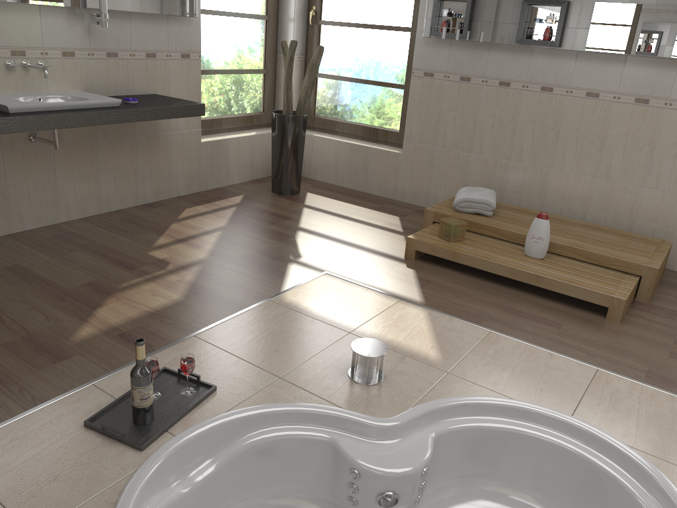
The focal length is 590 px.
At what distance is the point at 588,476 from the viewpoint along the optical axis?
2118 mm

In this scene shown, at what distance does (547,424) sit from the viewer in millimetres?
2232

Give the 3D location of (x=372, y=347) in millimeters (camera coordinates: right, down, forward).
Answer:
(137, 375, 2351)

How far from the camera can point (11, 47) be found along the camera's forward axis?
3.25 m

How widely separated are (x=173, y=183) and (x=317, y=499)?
9.69 feet

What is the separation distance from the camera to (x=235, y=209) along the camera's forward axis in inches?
171

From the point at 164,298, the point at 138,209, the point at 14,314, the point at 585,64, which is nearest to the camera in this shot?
the point at 14,314

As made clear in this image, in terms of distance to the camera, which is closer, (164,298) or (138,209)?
(164,298)

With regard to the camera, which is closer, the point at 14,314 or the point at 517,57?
the point at 14,314

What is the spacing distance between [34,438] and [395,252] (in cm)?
239

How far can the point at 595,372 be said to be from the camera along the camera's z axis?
257 cm

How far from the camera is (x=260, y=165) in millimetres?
5232

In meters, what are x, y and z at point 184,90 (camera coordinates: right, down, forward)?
(-1.14, -1.20, 4.31)

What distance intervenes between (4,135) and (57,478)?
92.7 inches

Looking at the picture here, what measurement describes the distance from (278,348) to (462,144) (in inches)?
103

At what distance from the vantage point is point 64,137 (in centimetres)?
365

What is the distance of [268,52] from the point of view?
16.9 feet

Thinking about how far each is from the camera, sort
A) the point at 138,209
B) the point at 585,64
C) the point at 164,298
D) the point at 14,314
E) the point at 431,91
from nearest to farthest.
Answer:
the point at 14,314 < the point at 164,298 < the point at 585,64 < the point at 138,209 < the point at 431,91

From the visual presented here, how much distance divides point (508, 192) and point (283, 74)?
2.30 m

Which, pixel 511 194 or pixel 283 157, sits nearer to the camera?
pixel 511 194

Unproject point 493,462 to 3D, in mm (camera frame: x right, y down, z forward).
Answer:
(606, 812, 2290)

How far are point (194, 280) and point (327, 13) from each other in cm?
305

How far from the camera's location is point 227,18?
4.71m
